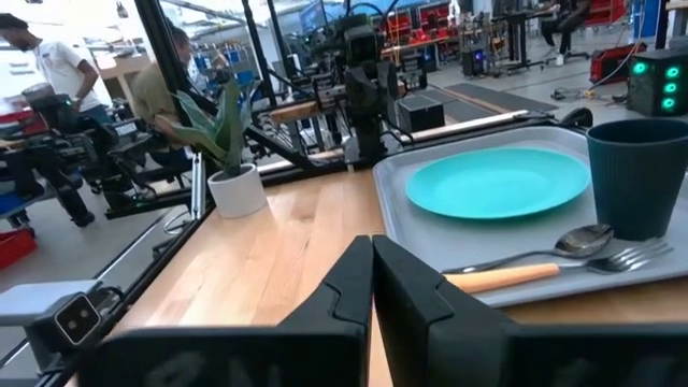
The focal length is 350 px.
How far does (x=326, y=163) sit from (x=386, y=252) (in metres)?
0.651

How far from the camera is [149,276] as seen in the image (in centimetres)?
48.5

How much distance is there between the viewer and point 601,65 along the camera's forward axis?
12.141 ft

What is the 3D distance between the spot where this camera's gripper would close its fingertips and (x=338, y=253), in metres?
0.341

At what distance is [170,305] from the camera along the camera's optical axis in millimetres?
415

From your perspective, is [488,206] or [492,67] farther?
[492,67]

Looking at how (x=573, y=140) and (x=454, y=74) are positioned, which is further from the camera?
(x=454, y=74)

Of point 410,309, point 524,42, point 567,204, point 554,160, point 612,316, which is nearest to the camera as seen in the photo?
point 410,309

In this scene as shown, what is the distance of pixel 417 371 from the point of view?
69 mm

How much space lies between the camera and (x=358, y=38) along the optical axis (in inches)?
22.06

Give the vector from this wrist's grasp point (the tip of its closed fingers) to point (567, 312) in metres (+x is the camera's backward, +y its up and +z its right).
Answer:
(-0.180, -0.081, 0.177)

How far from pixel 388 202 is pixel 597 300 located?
0.277 m

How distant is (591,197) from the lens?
0.443 m

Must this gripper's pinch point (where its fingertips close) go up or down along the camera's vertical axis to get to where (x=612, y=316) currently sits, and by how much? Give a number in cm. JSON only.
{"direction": "down", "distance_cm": 8.0}

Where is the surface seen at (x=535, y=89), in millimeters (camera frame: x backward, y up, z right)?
(-3776, 1135, 2104)

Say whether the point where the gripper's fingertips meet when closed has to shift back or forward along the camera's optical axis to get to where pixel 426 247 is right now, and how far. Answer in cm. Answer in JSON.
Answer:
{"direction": "forward", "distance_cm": 30.8}

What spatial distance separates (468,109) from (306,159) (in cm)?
317.8

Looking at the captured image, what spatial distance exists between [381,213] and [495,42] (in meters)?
5.103

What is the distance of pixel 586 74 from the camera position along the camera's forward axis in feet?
13.033

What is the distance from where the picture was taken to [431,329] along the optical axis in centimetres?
6.1

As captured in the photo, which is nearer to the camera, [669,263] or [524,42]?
[669,263]

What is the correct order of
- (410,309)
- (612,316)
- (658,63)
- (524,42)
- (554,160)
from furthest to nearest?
1. (524,42)
2. (658,63)
3. (554,160)
4. (612,316)
5. (410,309)

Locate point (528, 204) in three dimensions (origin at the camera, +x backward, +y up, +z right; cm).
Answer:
(-45.0, -1.4, 24.0)

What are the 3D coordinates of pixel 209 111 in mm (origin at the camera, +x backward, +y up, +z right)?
(-705, 167, -272)

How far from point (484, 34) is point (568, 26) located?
96.3cm

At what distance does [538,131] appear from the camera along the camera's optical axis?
2.140 ft

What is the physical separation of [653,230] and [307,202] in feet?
1.500
